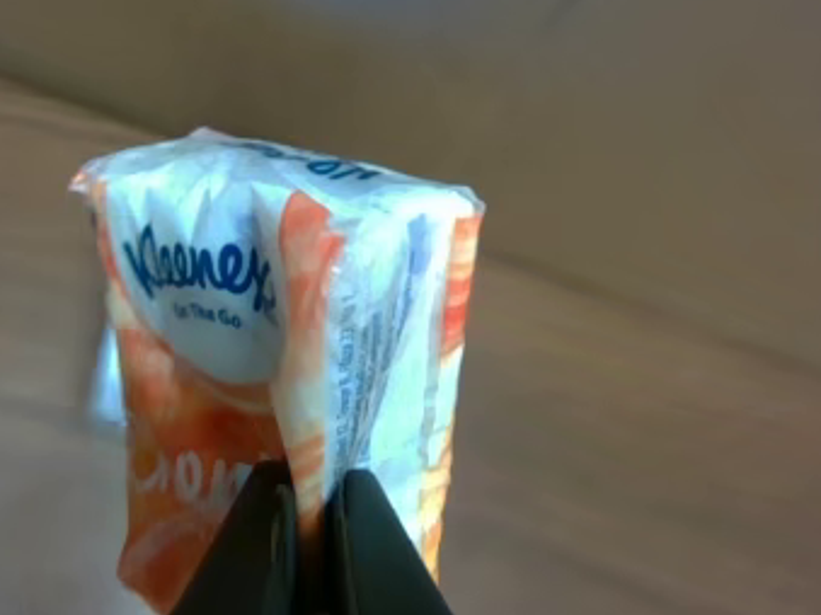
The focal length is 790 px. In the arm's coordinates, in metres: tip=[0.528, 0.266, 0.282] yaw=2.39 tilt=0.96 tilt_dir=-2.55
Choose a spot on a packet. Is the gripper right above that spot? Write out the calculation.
Packet: at (289, 255)
Where the gripper would land: (115, 600)
Gap right in the picture ≈ -0.011 m (measured in the arm's xy plane; from this camera angle, the point appears right of the landing spot)
Gap up in the picture ≈ 0.023 m
Picture right, in the arm's axes = (cos(yaw), sin(yaw)) = (cos(2.39), sin(2.39)) = (-0.731, 0.683)
Picture up, in the arm's axes = (-sin(yaw), cos(yaw)) = (-0.683, -0.731)
Move = gap right × picture right + gap up × picture up = -0.011 × (-0.731, 0.683) + 0.023 × (-0.683, -0.731) = (-0.008, -0.024) m
Target = tip + move = (0.528, 0.266) + (-0.008, -0.024) = (0.520, 0.242) m
Distance to move = √((-0.008)² + (-0.024)²) = 0.025 m
Lined up (within 0.02 m)? 0.025 ≥ 0.02, so no
